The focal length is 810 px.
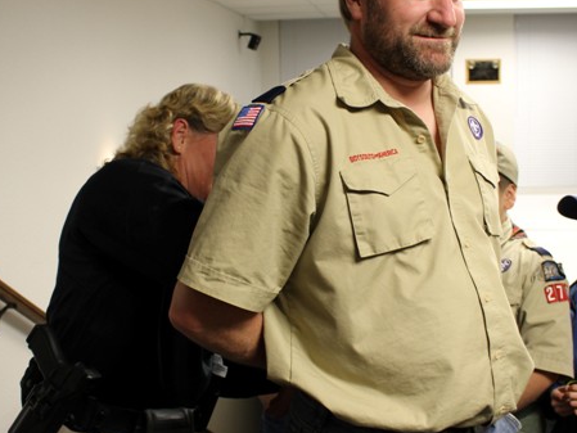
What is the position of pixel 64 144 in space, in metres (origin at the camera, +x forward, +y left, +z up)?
(3.80, 1.05, 0.34)

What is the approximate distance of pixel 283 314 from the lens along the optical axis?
1.23 metres

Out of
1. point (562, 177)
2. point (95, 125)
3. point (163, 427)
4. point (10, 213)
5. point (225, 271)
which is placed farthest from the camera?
point (562, 177)

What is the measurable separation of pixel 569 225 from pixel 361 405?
3676 millimetres

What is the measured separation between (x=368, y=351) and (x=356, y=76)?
0.42 m

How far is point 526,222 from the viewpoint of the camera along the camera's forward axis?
4669 mm

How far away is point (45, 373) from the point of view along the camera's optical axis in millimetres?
1651

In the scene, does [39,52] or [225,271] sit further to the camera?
[39,52]

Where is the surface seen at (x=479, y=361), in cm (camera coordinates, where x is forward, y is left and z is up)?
(123, -29, -22)

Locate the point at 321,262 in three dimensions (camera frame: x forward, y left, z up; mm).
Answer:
(1176, -49, -67)

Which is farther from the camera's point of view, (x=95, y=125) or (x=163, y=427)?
(x=95, y=125)

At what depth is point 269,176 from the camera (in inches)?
45.6

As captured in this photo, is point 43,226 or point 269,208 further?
point 43,226

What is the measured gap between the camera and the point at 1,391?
10.2 feet

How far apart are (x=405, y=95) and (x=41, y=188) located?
258cm

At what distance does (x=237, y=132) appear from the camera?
123cm

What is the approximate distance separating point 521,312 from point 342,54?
2.82 feet

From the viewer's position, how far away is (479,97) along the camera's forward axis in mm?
8606

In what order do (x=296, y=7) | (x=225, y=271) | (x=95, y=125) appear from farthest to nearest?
(x=296, y=7)
(x=95, y=125)
(x=225, y=271)

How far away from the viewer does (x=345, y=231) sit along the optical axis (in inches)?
46.3

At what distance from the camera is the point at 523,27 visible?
845cm

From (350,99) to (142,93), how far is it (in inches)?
149

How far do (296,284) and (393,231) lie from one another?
0.54 feet
